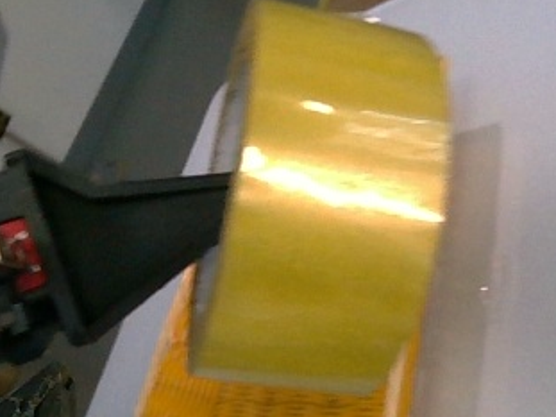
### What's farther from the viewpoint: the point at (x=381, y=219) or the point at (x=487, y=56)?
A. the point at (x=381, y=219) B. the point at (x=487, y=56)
B

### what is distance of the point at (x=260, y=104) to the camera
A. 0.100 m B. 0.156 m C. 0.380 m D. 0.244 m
B

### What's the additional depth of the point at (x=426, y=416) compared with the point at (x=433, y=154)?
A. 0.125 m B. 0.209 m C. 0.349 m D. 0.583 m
C

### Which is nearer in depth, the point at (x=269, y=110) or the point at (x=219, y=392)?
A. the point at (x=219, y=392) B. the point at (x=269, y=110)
B

